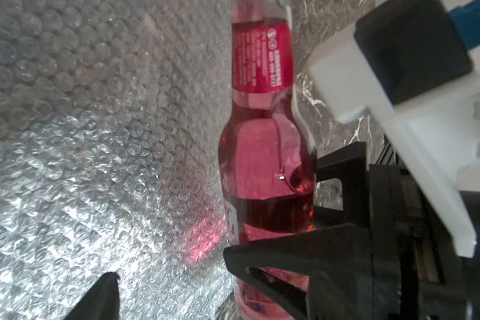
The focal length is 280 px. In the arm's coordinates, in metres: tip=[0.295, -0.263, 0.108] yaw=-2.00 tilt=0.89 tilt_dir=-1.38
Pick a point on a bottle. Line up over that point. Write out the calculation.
Bottle: pixel (265, 150)
Where the gripper would land: (96, 223)
Offset right in the image ≈ 0.042 m
Offset up in the image ≈ 0.042 m
Image right, in the arm's axes = (cos(yaw), sin(yaw)) = (cos(-2.00), sin(-2.00)) = (-0.416, -0.909)
Image up, in the arm's axes = (-sin(yaw), cos(yaw)) = (0.909, -0.416)
Move = offset right * image right + offset up * image up = 0.042 * (-0.416, -0.909) + 0.042 * (0.909, -0.416) = (0.021, -0.056) m
Target = tip + move = (0.295, -0.263) + (0.021, -0.056) = (0.316, -0.319) m
Distance to move = sqrt(0.021^2 + (-0.056)^2) = 0.060 m
Already lined up (within 0.02 m)? 0.060 >= 0.02, so no
